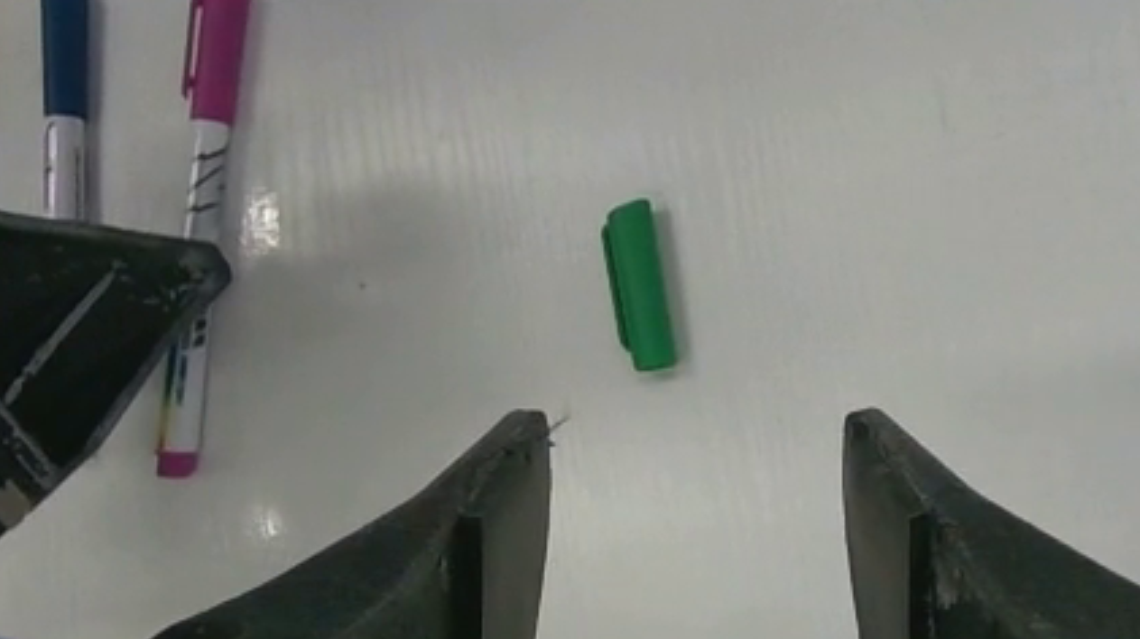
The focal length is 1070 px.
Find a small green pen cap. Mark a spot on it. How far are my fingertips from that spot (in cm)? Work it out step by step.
Where the fingertips would meet: at (694, 433), depth ≈ 15.0 cm
Small green pen cap: at (626, 236), depth ≈ 26.4 cm
Ahead = object depth - fingertip depth = 26.4 - 15.0 = 11.4 cm
Right of the fingertips ≈ -1.8 cm
Down from the fingertips ≈ -3.6 cm
Distance = √(ahead² + right² + down²) = √(11.4² + (-1.8)² + (-3.6)²) = 12.1 cm
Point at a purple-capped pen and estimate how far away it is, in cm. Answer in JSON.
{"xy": [217, 1], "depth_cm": 29.8}
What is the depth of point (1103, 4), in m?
0.253
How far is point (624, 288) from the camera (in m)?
0.264
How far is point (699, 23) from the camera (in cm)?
27.5
